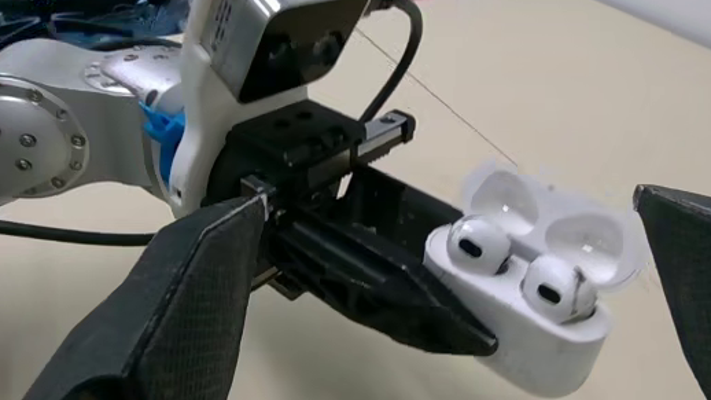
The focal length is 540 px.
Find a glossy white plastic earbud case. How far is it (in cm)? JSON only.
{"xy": [527, 259], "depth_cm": 14.3}
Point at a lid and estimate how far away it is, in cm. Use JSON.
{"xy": [546, 220], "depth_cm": 14.5}
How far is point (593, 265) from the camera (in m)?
0.136
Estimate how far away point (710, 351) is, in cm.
8.0
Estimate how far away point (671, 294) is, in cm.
9.2
